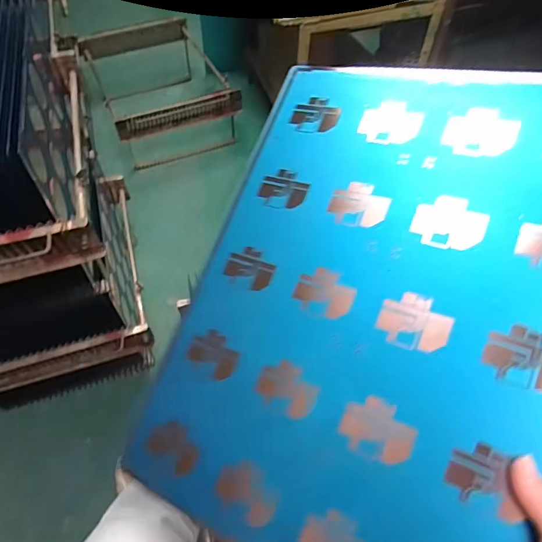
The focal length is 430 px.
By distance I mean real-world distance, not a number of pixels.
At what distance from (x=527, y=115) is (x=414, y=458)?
28.9 cm

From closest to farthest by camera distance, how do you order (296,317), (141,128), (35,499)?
(296,317) < (35,499) < (141,128)

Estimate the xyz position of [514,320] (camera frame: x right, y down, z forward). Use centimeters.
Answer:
(17.6, 3.6, 30.9)

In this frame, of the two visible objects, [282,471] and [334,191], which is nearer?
[282,471]

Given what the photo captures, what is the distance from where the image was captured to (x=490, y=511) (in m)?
0.28

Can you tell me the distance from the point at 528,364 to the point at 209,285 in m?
0.27

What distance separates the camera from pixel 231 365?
386 millimetres

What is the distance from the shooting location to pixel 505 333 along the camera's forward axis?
0.31 m

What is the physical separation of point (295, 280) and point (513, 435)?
0.20m

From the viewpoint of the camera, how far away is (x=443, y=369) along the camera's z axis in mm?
320

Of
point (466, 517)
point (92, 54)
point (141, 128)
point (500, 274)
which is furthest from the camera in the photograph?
point (92, 54)

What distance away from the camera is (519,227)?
0.33 meters

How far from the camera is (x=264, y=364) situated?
0.38 m

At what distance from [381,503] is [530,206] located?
0.820ft

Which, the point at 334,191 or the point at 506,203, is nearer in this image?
the point at 506,203

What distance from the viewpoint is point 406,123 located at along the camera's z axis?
39.4 centimetres

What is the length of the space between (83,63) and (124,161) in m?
0.40

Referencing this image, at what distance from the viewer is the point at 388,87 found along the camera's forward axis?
41.6 cm

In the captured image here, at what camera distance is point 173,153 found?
4.668ft

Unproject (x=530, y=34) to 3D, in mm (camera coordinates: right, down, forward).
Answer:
(923, -843, 1520)

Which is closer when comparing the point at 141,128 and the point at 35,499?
the point at 35,499

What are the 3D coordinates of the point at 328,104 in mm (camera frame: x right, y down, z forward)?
(59, -171, 438)

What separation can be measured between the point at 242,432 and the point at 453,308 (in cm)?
20.0
